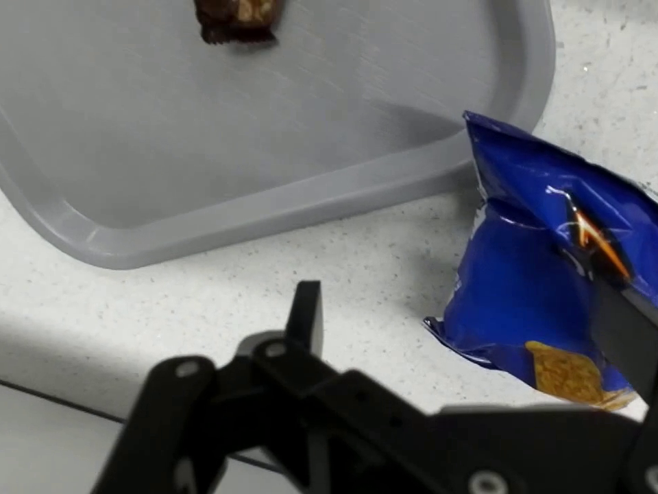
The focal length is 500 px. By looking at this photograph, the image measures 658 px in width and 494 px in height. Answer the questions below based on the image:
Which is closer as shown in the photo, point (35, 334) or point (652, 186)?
point (652, 186)

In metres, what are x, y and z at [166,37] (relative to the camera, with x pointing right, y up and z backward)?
(-0.078, 0.101, -0.245)

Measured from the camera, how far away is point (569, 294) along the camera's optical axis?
0.640 feet

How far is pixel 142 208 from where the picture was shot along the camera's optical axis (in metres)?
0.305

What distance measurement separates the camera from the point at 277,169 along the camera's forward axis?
26.7 cm

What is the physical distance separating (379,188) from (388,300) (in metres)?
0.082

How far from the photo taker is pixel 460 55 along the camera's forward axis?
21.3cm

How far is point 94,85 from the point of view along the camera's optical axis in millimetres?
270

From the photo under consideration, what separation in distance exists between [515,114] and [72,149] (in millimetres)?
242

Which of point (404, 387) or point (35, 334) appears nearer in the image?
point (404, 387)

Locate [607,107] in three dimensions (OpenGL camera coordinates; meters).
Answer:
(0.122, 0.061, -0.210)

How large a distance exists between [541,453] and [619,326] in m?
0.075

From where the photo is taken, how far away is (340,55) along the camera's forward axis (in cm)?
22.7

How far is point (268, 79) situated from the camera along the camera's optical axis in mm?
242

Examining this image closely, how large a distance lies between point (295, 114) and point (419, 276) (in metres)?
0.112

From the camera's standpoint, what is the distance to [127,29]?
9.79 inches

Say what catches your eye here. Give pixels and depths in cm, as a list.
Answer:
- blue snack bag (523, 274): 20.4 cm

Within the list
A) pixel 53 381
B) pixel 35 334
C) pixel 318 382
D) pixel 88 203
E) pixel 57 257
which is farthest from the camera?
pixel 53 381
